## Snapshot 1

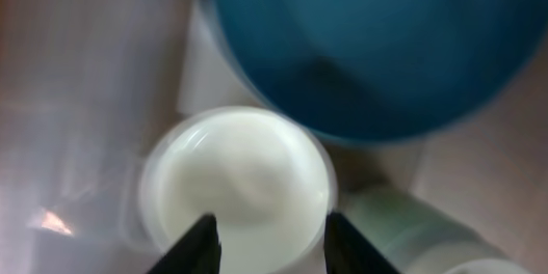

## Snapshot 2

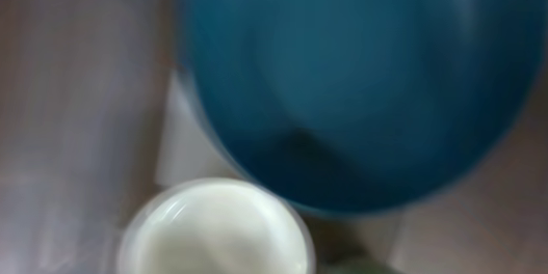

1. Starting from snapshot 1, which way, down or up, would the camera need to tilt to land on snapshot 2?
up
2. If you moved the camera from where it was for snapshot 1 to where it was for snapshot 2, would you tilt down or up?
up
